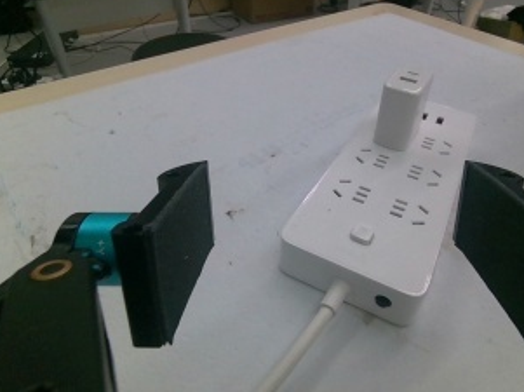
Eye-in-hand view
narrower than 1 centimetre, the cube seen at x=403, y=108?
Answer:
No.
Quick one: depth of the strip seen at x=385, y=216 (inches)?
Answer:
9.3 inches.
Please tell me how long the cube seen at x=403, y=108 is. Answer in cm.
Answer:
6.0 centimetres.
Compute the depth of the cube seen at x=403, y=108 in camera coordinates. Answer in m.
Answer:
0.269 metres.
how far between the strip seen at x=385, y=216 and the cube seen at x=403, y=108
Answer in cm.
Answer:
8.4 centimetres.
